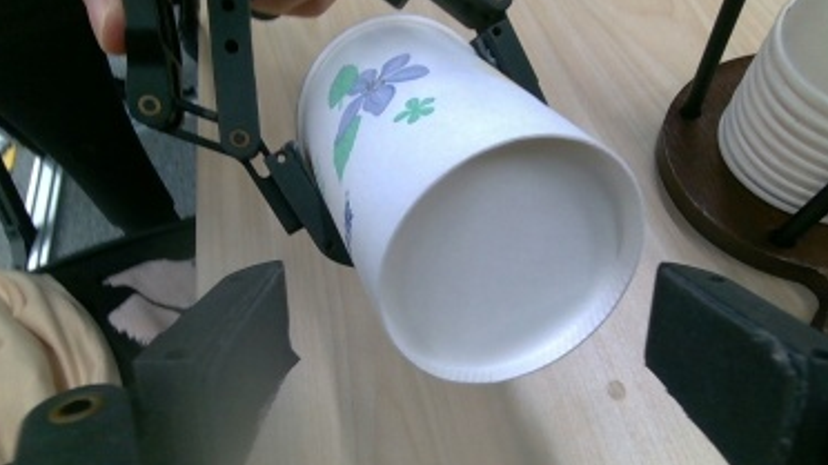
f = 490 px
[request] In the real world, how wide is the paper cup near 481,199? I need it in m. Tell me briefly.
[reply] About 0.047 metres across.
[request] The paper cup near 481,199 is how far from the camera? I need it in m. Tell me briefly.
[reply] The depth is 0.082 metres.
